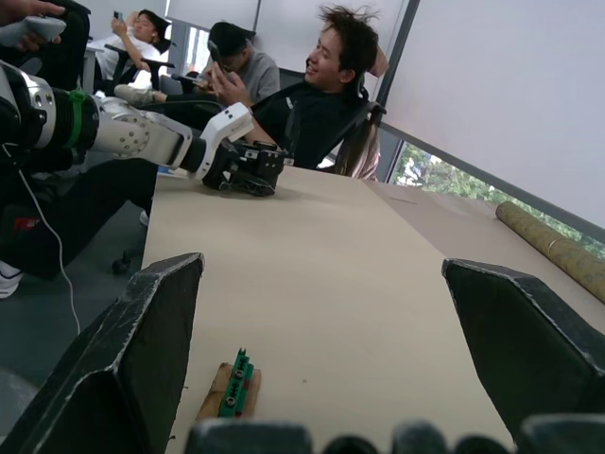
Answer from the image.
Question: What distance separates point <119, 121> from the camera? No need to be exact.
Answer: About 410mm

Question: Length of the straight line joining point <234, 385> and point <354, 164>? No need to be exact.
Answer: About 1088mm

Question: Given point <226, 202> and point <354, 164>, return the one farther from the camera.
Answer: Point <354, 164>

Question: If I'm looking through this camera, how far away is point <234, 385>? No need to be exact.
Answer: About 220mm

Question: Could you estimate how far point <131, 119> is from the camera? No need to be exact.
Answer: About 420mm

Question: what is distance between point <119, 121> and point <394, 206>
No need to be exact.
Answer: About 468mm

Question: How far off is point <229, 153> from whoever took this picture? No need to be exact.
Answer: About 502mm

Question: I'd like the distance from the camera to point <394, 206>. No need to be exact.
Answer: About 680mm

